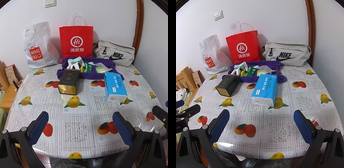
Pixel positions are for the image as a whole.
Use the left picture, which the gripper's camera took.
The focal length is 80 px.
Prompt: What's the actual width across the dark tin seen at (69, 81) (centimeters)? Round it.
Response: 8 centimeters

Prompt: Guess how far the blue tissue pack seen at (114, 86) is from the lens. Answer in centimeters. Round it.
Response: 32 centimeters

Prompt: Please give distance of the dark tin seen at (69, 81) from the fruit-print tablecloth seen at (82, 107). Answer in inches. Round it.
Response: 5 inches

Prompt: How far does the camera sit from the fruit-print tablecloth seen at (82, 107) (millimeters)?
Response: 321 millimeters

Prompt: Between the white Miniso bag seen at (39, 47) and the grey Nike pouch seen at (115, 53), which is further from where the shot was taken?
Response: The grey Nike pouch

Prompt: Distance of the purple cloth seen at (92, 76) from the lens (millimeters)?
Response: 425 millimeters

